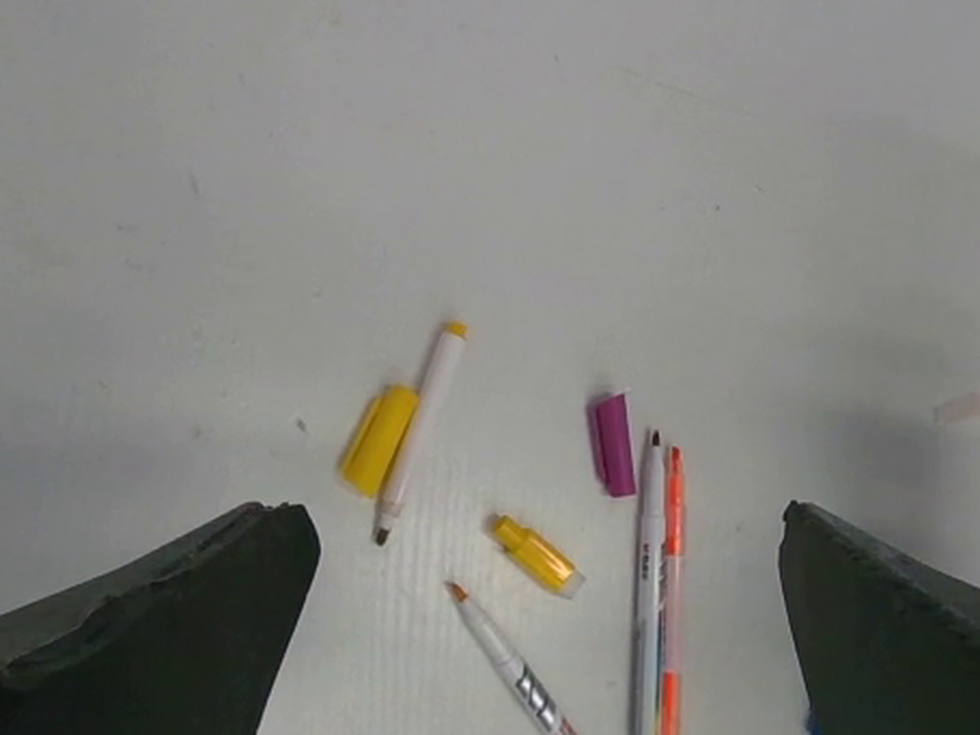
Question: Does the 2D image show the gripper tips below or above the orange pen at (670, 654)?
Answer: Above

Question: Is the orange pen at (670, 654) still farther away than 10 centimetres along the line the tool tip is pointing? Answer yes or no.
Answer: No

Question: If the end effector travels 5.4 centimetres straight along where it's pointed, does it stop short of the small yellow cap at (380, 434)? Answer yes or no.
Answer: Yes

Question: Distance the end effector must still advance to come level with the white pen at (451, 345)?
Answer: 14.5 centimetres

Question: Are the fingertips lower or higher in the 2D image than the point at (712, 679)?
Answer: Higher

